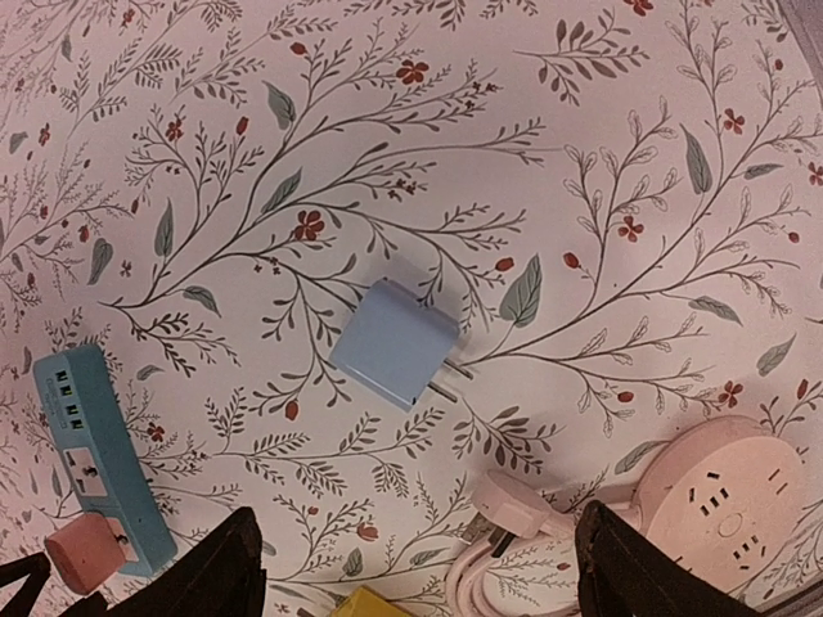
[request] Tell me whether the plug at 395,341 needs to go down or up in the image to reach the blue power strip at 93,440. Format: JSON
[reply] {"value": "down"}
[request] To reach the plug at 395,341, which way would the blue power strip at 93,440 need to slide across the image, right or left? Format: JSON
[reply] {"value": "right"}
